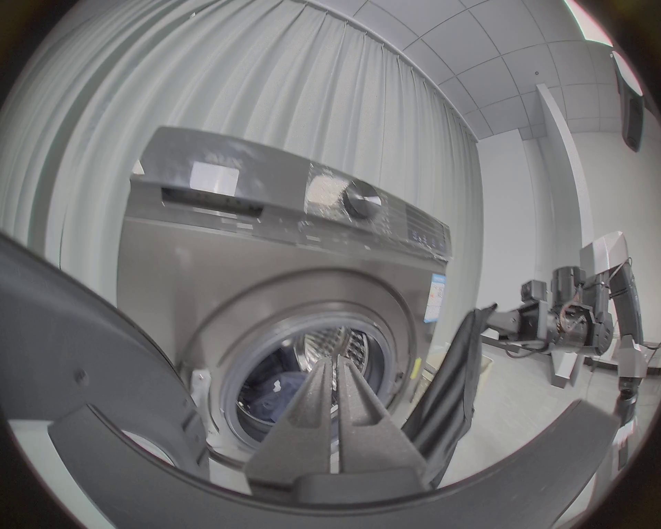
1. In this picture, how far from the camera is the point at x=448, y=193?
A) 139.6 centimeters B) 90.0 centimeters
A
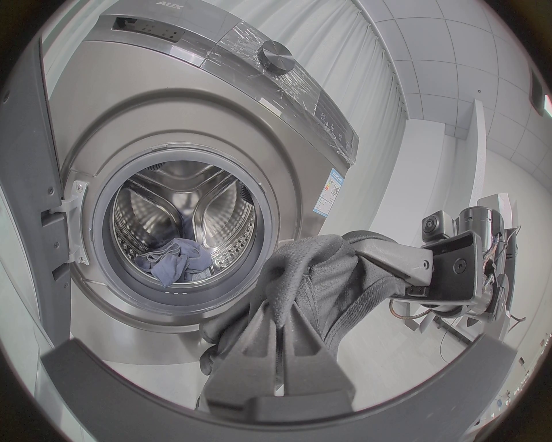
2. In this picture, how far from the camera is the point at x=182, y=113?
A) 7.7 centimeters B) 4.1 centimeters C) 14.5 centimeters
C
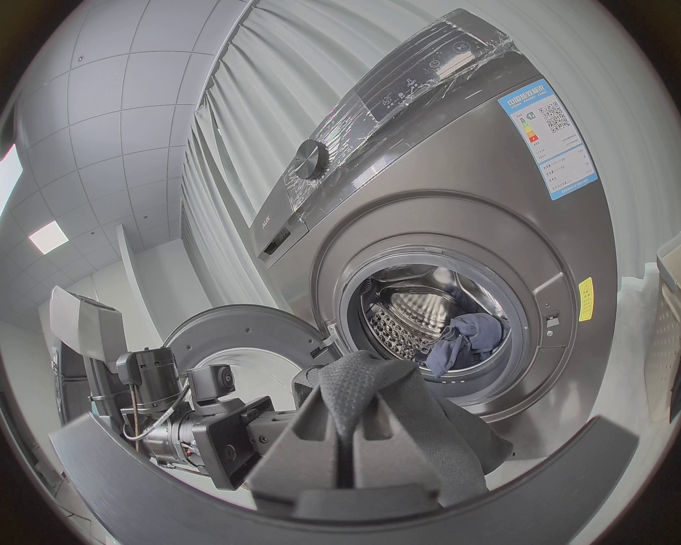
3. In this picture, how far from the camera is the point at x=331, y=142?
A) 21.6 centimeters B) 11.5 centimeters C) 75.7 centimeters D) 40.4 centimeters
A
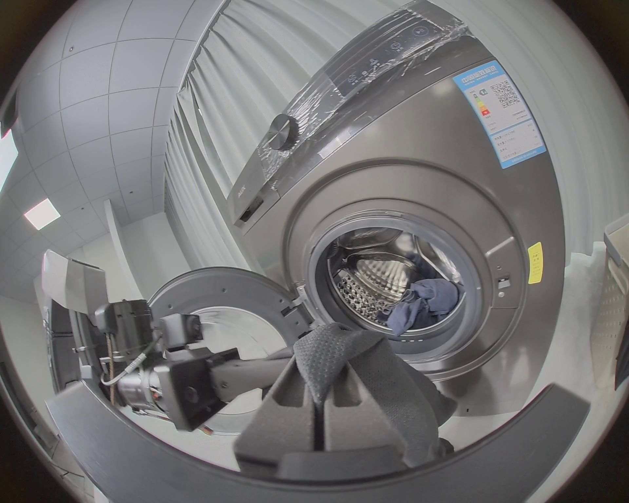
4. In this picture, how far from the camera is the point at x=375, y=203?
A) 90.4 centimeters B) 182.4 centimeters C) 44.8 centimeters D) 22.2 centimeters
D
